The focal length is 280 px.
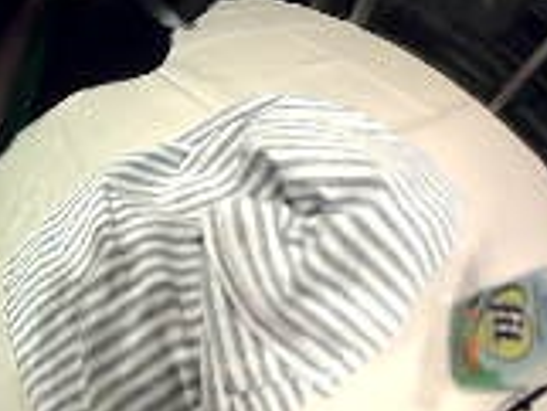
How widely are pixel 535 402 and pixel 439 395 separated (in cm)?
13.0

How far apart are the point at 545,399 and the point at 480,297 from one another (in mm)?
160

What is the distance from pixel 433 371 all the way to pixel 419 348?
23 millimetres

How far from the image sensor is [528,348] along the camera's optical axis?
0.108m

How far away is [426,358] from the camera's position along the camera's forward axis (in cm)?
16.9

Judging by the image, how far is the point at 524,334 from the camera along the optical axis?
0.372 feet

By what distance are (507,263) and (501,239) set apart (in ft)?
0.113

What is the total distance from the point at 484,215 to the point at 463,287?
12.5cm

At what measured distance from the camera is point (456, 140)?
37.7 centimetres

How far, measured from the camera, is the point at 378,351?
6.72 inches

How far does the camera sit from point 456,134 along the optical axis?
39.2 cm

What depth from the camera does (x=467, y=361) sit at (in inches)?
5.90

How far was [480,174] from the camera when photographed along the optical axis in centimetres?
33.2

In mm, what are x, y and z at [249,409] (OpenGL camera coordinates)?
(-23, -123, -143)

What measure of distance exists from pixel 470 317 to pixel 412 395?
0.079m

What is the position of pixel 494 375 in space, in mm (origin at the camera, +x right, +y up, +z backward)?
(154, -115, -126)

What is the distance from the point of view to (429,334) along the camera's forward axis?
182 mm

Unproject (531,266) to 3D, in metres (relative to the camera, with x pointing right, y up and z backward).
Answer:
(0.315, -0.056, -0.235)
